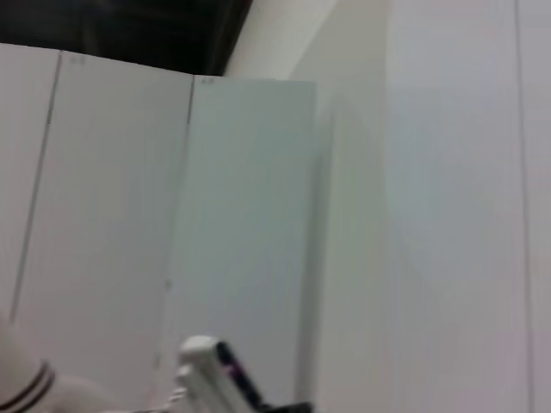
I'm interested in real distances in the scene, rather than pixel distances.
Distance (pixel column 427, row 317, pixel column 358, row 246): 0.39 m
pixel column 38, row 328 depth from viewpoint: 1.42 m
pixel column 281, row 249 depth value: 1.48 m
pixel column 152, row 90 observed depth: 1.59 m
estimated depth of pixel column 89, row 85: 1.57 m
